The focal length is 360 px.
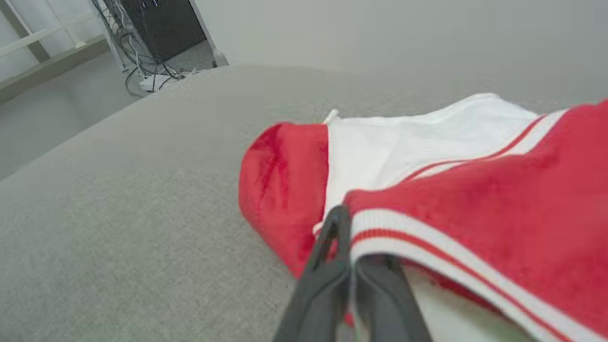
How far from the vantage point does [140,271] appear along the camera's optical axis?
0.213 m

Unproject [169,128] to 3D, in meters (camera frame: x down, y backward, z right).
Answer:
(-0.043, -0.390, -0.134)

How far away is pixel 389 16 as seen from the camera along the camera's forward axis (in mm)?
585

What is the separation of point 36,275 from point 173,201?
0.090 meters

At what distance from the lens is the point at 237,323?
0.546ft

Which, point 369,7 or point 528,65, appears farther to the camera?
point 369,7

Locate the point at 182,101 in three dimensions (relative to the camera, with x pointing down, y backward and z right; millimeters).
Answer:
(-82, -456, -141)

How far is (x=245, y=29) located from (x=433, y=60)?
46.0 centimetres

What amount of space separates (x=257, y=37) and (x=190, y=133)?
0.543m

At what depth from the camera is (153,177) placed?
0.305m

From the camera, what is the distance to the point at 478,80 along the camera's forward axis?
53.0 cm

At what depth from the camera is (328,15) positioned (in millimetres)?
667

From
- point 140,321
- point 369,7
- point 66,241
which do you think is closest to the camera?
point 140,321

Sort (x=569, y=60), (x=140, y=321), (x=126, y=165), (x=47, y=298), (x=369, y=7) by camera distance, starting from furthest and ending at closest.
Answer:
(x=369, y=7), (x=569, y=60), (x=126, y=165), (x=47, y=298), (x=140, y=321)

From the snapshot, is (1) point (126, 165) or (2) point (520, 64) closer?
(1) point (126, 165)

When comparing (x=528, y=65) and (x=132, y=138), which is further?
(x=528, y=65)

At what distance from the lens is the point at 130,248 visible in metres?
0.235

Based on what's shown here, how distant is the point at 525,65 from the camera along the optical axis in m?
0.473

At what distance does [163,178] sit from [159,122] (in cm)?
13.2

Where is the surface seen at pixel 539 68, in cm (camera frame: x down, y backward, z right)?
(-14.4, -46.2, 32.1)

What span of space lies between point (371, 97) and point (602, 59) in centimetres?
31.9

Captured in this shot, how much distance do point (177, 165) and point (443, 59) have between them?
437mm

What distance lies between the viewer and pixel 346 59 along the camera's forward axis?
0.697 meters
